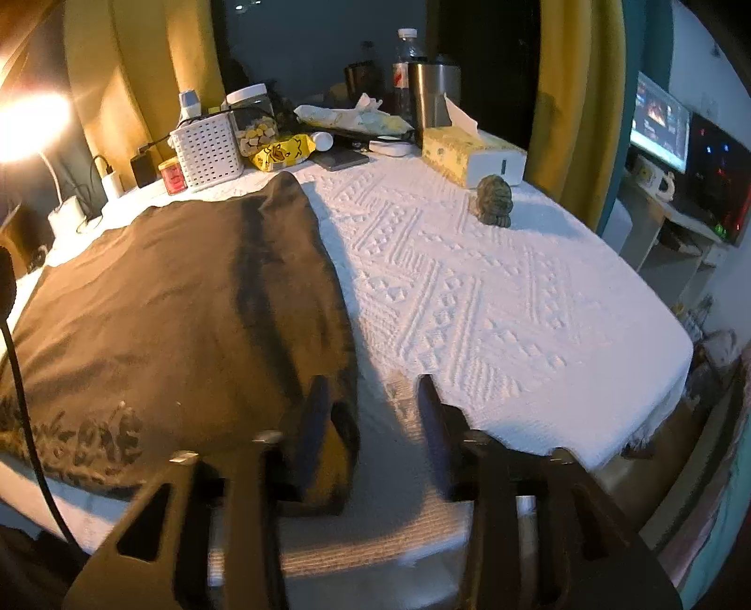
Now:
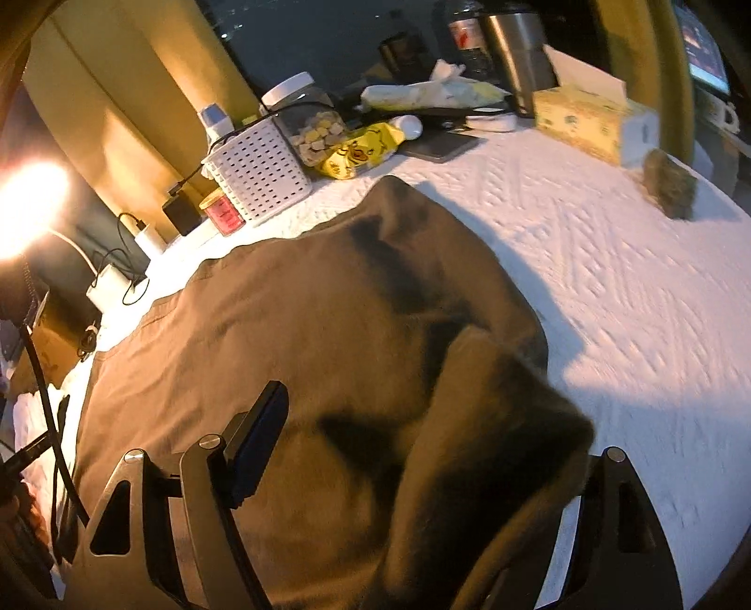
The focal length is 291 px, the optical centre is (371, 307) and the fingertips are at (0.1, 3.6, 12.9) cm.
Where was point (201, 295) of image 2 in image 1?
[141, 226]
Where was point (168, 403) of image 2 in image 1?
[98, 292]
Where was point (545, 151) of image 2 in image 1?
[410, 173]
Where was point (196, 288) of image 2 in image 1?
[139, 222]
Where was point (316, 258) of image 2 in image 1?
[217, 214]
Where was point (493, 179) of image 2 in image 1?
[355, 185]
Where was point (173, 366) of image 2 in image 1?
[108, 270]
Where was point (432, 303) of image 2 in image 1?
[267, 245]
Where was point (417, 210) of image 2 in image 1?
[289, 195]
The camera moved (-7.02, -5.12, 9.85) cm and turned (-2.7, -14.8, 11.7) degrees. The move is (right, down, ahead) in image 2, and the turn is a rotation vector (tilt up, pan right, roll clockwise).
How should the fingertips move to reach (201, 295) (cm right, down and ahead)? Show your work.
Same point in image 1: (141, 226)
Lens distortion: too large to triangulate
Depth by eye ~ 23.8 cm
Right of the camera ~ -15.9 cm
Down from the camera ~ -1.2 cm
From the fingertips = (right, down, depth) - fingertips = (-15.9, -1.2, 23.8) - (0.1, 3.6, 12.9) = (-16.0, -4.8, 10.9) cm
Is that point where the fingertips would close? no
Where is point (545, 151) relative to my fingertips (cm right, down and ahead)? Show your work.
Same point in image 1: (410, 173)
Lens distortion: too large to triangulate
Depth by eye ~ 21.4 cm
Right of the camera ~ 16.8 cm
Down from the camera ~ -15.1 cm
From the fingertips = (right, down, depth) - fingertips = (16.8, -15.1, 21.4) - (0.1, 3.6, 12.9) = (16.7, -18.7, 8.5) cm
Is that point where the fingertips would close? no
